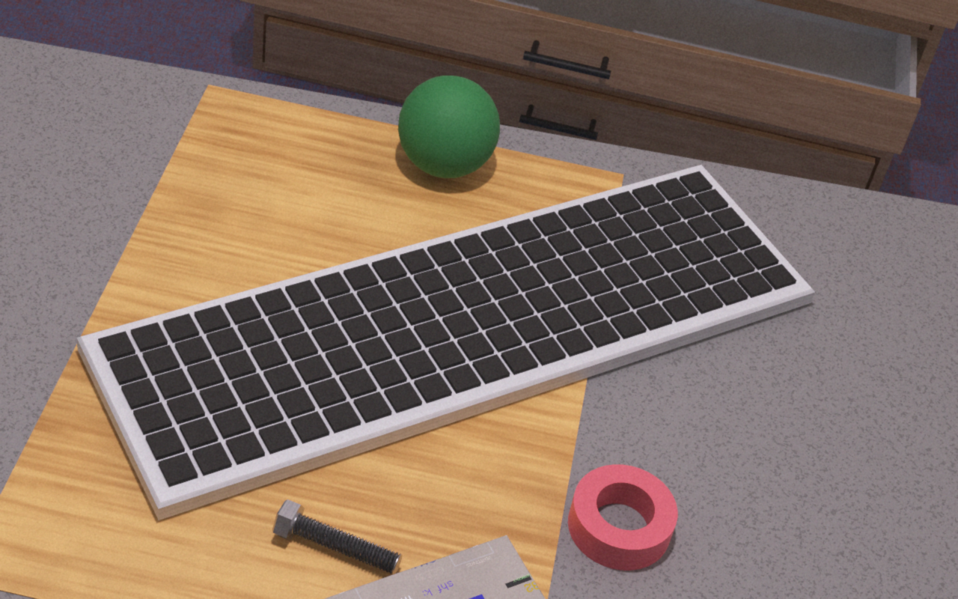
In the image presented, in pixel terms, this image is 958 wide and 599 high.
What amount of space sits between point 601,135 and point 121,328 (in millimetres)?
1338

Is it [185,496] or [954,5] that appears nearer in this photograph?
[185,496]

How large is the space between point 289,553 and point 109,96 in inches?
15.35

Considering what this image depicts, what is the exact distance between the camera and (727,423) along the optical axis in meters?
0.928

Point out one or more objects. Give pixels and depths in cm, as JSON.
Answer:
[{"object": "bolt", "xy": [332, 537], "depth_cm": 81.9}, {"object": "keyboard", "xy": [428, 335], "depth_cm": 92.3}]

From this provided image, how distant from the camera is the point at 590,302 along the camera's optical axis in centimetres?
95.9

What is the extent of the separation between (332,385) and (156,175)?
0.220 meters

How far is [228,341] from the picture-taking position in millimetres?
900

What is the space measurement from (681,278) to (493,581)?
279 millimetres

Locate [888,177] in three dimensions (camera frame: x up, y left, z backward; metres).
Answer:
(0.173, -0.579, -2.236)

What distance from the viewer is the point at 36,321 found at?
915mm

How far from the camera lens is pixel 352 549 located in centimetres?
81.8

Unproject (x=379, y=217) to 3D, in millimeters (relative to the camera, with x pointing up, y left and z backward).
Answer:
(53, 64, -1013)

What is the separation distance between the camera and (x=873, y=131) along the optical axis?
191.7 cm

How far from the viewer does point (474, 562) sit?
790 mm

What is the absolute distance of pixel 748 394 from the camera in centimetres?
94.7

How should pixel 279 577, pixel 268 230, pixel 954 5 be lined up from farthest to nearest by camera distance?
pixel 954 5, pixel 268 230, pixel 279 577

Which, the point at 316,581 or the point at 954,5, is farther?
the point at 954,5
